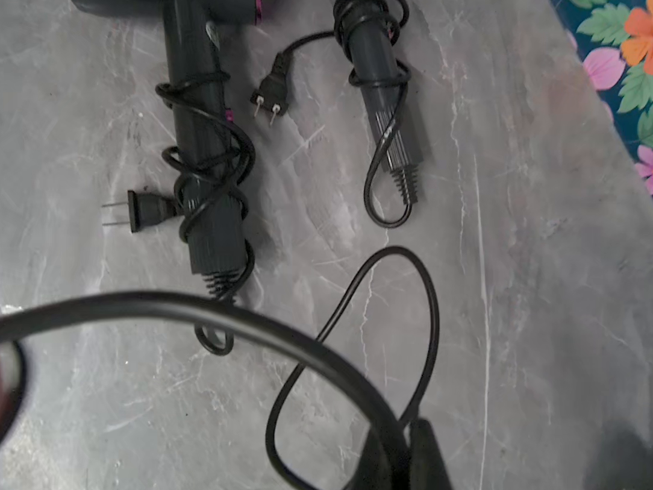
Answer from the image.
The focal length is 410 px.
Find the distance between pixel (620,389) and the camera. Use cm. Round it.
Approximately 37 cm.
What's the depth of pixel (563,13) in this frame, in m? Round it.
It's roughly 0.38 m from the lens.
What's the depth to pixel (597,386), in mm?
Approximately 365 mm.
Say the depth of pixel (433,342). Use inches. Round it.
That's 13 in.
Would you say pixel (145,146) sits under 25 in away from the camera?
yes
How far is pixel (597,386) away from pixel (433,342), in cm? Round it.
Just about 18 cm.
